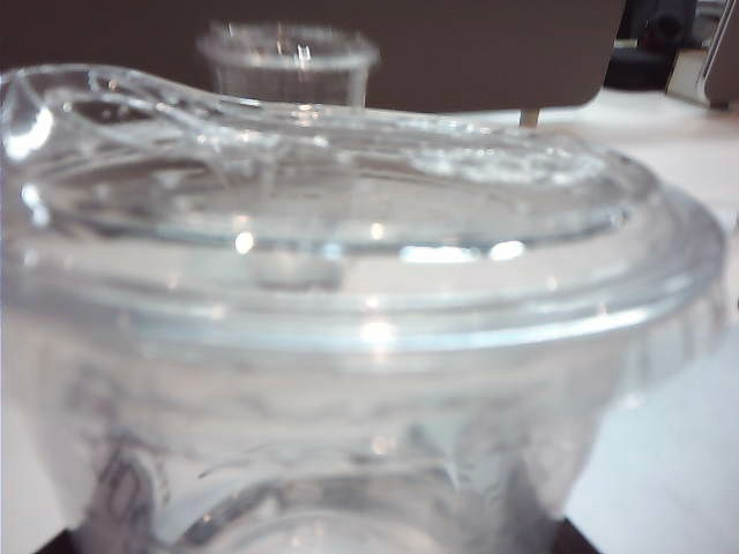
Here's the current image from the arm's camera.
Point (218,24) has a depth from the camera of 50.6 centimeters.
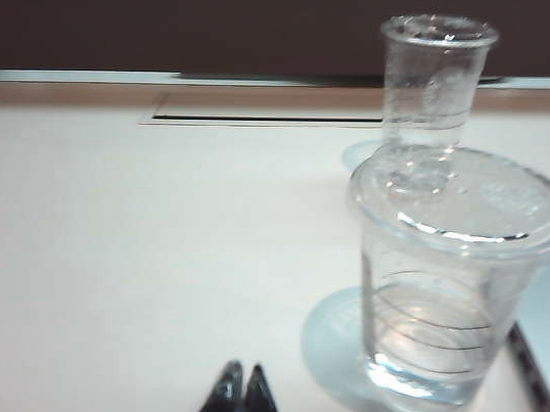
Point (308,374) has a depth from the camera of 27.2 centimeters.
